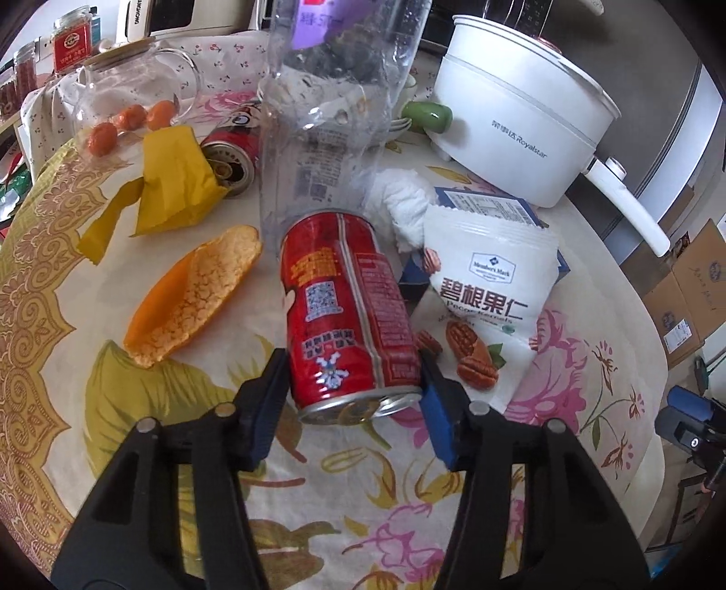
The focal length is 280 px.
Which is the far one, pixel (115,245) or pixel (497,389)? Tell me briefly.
Out of pixel (115,245) and pixel (497,389), the one further from the camera is pixel (115,245).
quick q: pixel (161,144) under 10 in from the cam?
yes
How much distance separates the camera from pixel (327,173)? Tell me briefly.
Looking through the camera, pixel (327,173) is about 4.5 in away.
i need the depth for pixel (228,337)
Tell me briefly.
From where the picture was taken, pixel (228,337) is about 5.1 in away.
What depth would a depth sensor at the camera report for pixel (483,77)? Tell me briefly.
The estimated depth of pixel (483,77) from the camera is 7.5 in.
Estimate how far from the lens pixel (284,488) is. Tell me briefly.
Relative to the camera, pixel (284,488) sits at a depth of 3.7 in.
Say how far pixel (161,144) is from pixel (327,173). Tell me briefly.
Measured in 3D, the distance from pixel (161,144) to pixel (327,173) is 5.3 in.
